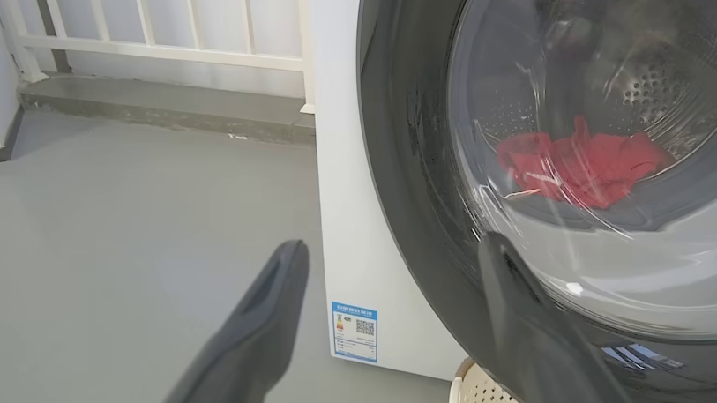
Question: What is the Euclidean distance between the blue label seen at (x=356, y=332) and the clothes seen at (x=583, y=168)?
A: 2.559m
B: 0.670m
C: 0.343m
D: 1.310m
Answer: C: 0.343m

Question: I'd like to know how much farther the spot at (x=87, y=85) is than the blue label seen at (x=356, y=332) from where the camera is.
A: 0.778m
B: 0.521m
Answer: A: 0.778m

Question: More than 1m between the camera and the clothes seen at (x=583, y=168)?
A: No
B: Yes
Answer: A: No

